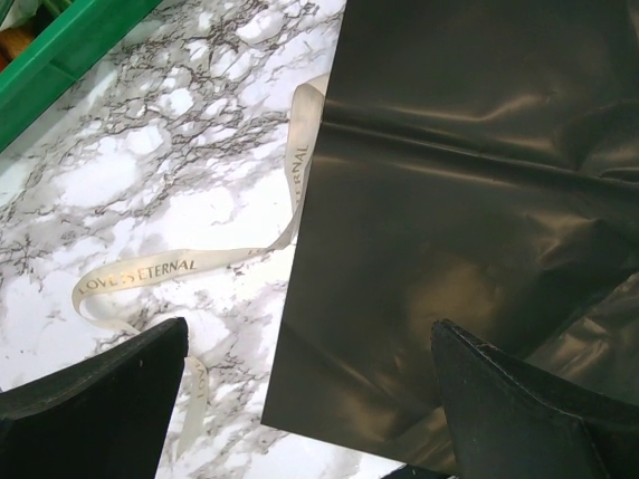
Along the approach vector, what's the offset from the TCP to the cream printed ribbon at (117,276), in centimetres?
16.2 centimetres
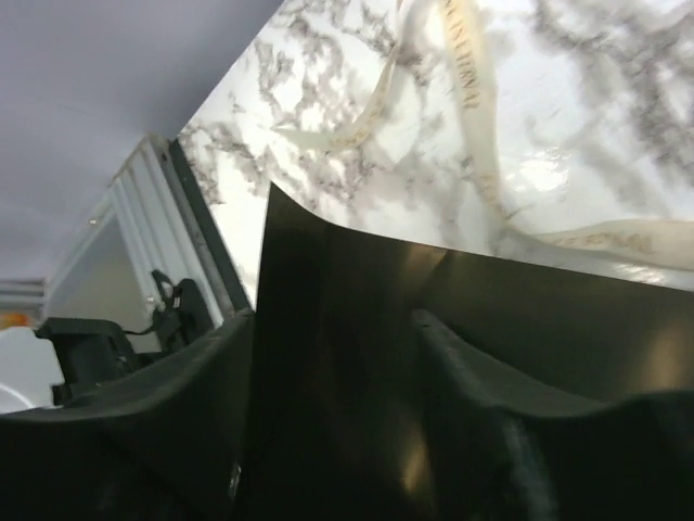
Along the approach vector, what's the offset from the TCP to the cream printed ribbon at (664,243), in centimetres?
6.8 centimetres
